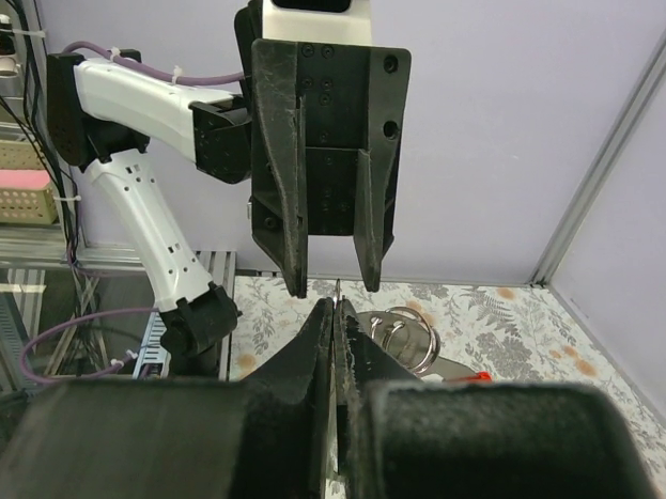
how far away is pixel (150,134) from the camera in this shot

39.8 cm.

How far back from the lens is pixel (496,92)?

74.9 cm.

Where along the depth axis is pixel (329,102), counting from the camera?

21.4 cm.

